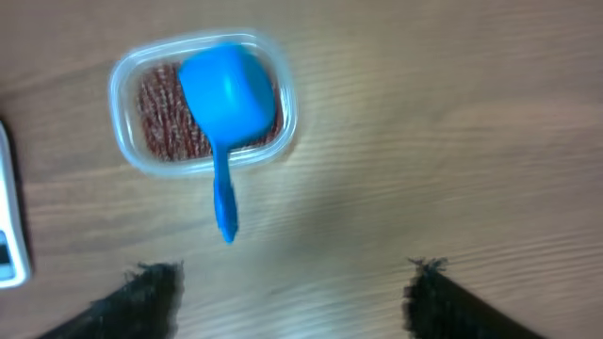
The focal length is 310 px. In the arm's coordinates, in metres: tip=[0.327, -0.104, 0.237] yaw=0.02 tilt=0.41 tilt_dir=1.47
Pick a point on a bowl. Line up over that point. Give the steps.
Bowl: at (172, 50)
Spot straight below the gripper: (288, 194)
Offset right in the picture ≈ -0.103 m
Offset up in the picture ≈ 0.136 m
Picture right, in the arm's axes = (cos(yaw), sin(yaw)) = (cos(0.02), sin(0.02)) = (1.000, 0.020)
Picture up, in the arm's axes = (-sin(yaw), cos(yaw)) = (-0.020, 1.000)
Move = offset right × picture right + offset up × picture up = -0.103 × (1.000, 0.020) + 0.136 × (-0.020, 1.000) = (-0.106, 0.134) m
New position = tip + move = (0.327, -0.104) + (-0.106, 0.134) = (0.221, 0.030) m
Distance to move = √((-0.106)² + 0.134²) = 0.171 m
Lined up before moving (within 0.02 m)? 0.171 ≥ 0.02, so no
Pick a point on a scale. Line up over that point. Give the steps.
Scale: at (15, 263)
Spot straight below the gripper: (288, 194)
Offset right in the picture ≈ -0.285 m
Offset up in the picture ≈ -0.070 m
Picture right, in the arm's axes = (cos(yaw), sin(yaw)) = (cos(0.02), sin(0.02)) = (1.000, 0.020)
Picture up, in the arm's axes = (-sin(yaw), cos(yaw)) = (-0.020, 1.000)
Move = offset right × picture right + offset up × picture up = -0.285 × (1.000, 0.020) + (-0.070) × (-0.020, 1.000) = (-0.284, -0.076) m
New position = tip + move = (0.327, -0.104) + (-0.284, -0.076) = (0.043, -0.180) m
Distance to move = √((-0.284)² + (-0.076)²) = 0.294 m
Lined up before moving (within 0.02 m)? 0.294 ≥ 0.02, so no
